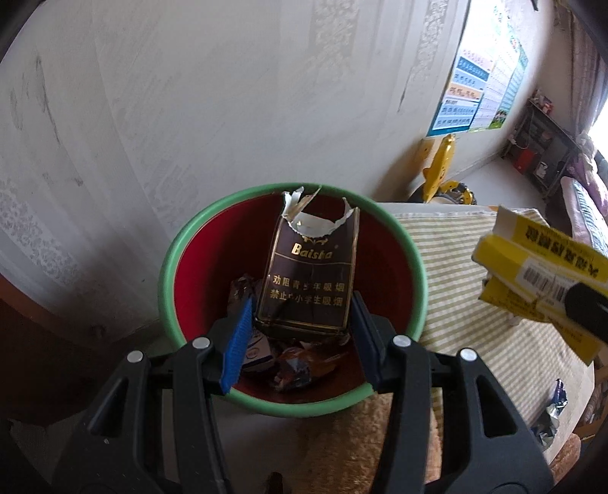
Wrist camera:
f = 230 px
Range to the torn brown cigarette pack located at (310,279) in cm?
About 11.8cm
How far away does the spot at (356,397) sit from the point where this was shot in cm?
About 14.2cm
So how far away from us is the spot at (448,361) in this picture in cm?
About 6.7cm
What's nearer the camera in this picture, the spot at (455,152) or the spot at (372,180)?
The spot at (372,180)
Find the depth of the spot at (393,128). (in cm)
About 47.6cm
Could you estimate how far the spot at (240,104) is from the camera in cm?
About 26.3cm
